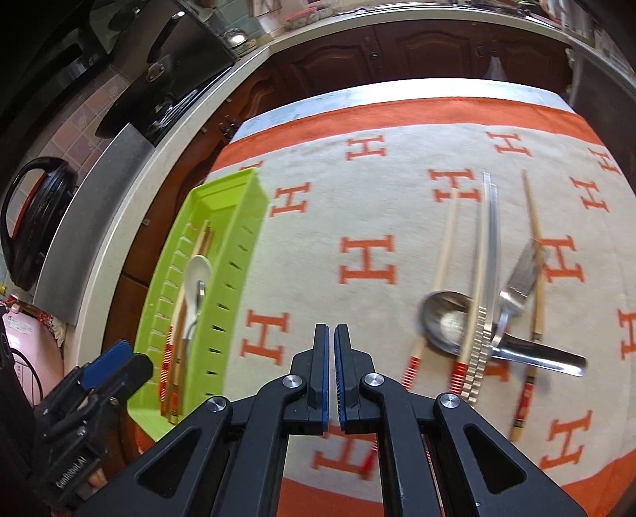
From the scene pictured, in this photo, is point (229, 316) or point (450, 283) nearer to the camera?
point (450, 283)

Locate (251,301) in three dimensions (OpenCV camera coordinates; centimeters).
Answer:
(-7.3, 2.7, 22.3)

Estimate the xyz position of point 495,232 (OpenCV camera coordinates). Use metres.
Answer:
(0.137, -0.033, 0.166)

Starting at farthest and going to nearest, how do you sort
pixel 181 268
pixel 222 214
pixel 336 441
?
pixel 222 214
pixel 181 268
pixel 336 441

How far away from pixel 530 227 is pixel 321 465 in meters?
0.26

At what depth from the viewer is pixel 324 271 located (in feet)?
0.68

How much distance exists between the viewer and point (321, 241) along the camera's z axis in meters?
0.22

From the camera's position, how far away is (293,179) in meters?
0.28

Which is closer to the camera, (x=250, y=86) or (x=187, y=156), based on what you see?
(x=187, y=156)

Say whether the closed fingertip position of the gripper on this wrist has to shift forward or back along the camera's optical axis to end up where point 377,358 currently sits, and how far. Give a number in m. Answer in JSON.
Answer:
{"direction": "forward", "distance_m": 0.035}

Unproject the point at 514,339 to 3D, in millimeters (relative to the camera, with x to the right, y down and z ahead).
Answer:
(122, 44, 122)

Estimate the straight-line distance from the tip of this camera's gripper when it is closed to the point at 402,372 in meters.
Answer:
0.06

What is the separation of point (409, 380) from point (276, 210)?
0.704 feet

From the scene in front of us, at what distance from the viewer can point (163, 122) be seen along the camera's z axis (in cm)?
43.1

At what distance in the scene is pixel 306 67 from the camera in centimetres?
62.0

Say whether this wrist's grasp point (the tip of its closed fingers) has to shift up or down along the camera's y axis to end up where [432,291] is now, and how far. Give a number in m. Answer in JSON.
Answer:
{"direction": "up", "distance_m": 0.022}

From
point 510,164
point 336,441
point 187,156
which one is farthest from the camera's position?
point 187,156

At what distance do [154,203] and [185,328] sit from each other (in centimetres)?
24.8

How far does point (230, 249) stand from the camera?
0.692 ft

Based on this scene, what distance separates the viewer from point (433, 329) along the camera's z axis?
14.9cm

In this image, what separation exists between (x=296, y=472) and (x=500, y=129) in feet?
1.34

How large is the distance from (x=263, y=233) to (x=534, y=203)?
27.6 centimetres

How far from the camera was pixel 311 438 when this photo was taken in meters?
0.15

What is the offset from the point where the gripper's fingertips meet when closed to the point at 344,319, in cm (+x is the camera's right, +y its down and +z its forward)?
(1.1, 0.0, 5.5)

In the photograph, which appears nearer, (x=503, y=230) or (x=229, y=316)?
(x=503, y=230)

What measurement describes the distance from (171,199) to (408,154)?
389 millimetres

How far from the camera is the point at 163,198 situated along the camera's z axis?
341mm
